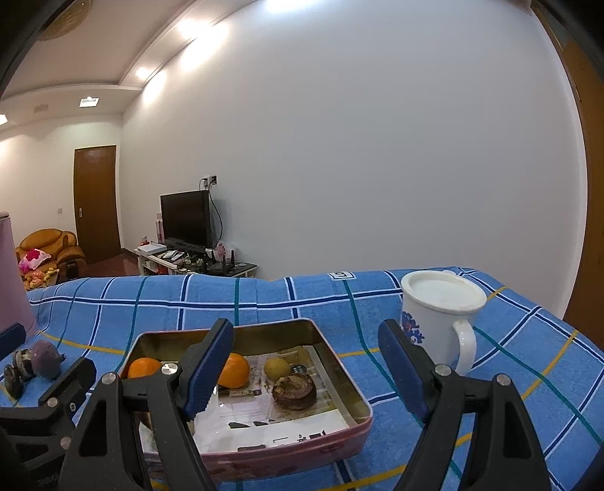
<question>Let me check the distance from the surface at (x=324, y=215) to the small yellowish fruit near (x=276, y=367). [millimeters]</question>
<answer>As the crow flies, the surface at (x=324, y=215) to the small yellowish fruit near (x=276, y=367) is 1127 millimeters.</answer>
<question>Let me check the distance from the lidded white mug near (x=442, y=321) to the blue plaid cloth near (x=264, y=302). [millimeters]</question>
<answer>As the crow flies, the lidded white mug near (x=442, y=321) to the blue plaid cloth near (x=264, y=302) is 213 millimeters.</answer>
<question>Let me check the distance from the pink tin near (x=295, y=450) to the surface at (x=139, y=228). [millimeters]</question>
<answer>As the crow flies, the pink tin near (x=295, y=450) to the surface at (x=139, y=228) is 3561 millimeters.</answer>
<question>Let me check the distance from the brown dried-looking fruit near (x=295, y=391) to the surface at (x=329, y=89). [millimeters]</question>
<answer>As the crow flies, the brown dried-looking fruit near (x=295, y=391) to the surface at (x=329, y=89) is 1393 millimeters.</answer>
